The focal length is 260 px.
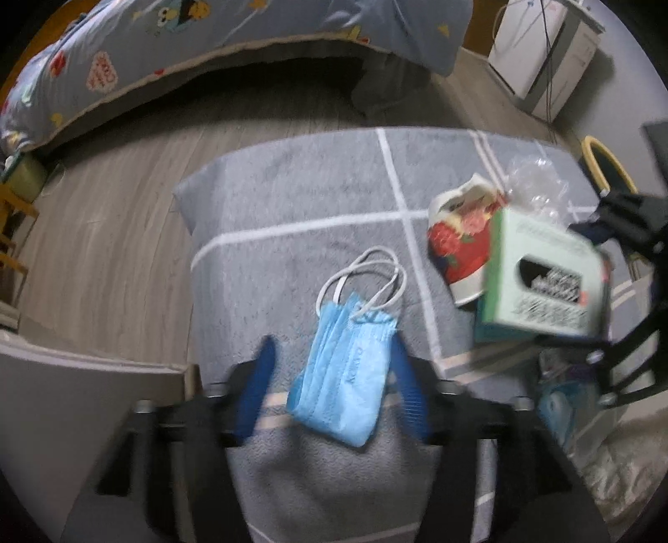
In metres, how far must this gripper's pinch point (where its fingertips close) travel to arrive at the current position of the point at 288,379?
0.048

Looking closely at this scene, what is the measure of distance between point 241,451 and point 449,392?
5.61 inches

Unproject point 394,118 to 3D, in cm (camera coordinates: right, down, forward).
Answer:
(15.4, -40.6, 56.0)

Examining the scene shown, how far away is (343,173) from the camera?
0.206 meters

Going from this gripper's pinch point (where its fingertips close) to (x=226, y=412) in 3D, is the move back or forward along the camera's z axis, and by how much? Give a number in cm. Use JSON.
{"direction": "back", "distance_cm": 6.2}

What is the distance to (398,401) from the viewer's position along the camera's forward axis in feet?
0.495

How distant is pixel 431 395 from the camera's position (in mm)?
74

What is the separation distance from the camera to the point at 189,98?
60.1 centimetres

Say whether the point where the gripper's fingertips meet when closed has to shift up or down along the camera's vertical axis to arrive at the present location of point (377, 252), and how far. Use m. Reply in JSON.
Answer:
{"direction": "up", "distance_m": 0.052}

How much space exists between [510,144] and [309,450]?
0.378m

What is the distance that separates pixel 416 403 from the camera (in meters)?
0.078

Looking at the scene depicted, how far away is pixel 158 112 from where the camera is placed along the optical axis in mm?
586

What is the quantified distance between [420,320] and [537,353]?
0.118 m

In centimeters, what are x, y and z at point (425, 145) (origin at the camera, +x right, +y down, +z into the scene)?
(9.1, -13.0, 22.1)

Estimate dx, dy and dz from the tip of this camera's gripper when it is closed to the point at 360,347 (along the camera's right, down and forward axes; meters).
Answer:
(0.015, 0.005, 0.011)

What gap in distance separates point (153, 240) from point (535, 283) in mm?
594

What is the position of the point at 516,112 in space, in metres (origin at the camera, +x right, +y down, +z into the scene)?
(0.699, -0.631, 0.648)

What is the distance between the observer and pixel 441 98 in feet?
2.016

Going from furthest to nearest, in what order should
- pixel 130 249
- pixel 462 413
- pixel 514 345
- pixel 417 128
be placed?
pixel 130 249
pixel 417 128
pixel 514 345
pixel 462 413

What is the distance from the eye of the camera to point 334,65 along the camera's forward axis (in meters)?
0.650

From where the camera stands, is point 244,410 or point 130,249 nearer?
point 244,410

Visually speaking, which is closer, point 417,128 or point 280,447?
point 280,447

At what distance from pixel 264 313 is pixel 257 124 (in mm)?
569

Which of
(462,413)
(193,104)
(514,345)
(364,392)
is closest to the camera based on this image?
(462,413)

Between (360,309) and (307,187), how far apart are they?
10.9 cm

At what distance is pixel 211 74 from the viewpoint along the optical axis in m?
0.636

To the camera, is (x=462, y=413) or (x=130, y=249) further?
(x=130, y=249)
